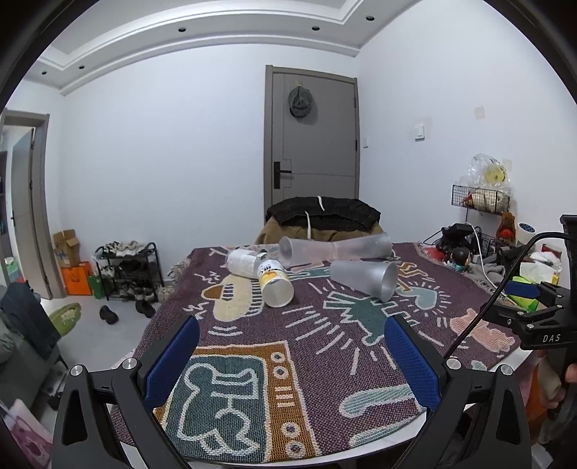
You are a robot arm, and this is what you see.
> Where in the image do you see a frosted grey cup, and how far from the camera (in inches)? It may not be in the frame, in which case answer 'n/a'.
(364, 279), 17.7 in
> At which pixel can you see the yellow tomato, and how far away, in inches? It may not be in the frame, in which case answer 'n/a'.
n/a
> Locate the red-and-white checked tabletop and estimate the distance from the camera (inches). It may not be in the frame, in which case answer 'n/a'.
n/a
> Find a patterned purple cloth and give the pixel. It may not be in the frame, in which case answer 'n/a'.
(289, 347)
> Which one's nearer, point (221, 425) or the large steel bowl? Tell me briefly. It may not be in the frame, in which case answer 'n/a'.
n/a
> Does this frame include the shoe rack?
yes
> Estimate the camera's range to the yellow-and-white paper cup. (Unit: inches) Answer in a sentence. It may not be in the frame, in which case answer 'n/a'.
The scene depth at the yellow-and-white paper cup is 16.3 in.
